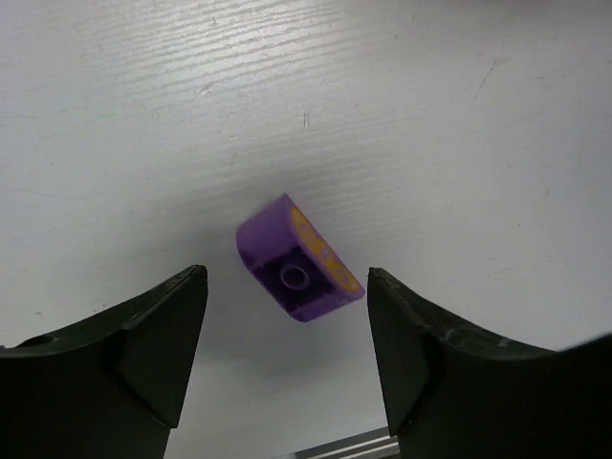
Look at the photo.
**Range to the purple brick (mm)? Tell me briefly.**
Roughly 171 millimetres from the viewpoint.

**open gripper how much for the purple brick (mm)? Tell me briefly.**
About 38 millimetres.

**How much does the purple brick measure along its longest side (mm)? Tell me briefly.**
About 58 millimetres.

